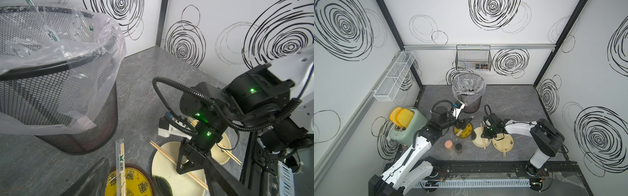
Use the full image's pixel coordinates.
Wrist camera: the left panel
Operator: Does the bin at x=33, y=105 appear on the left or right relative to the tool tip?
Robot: Left.
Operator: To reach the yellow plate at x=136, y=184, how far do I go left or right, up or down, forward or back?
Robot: Left: 5.1 centimetres, then down: 21.8 centimetres, then forward: 9.5 centimetres.
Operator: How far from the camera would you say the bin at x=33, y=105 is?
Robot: About 13.7 centimetres.
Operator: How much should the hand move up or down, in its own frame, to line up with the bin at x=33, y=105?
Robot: Up: 2.0 centimetres.
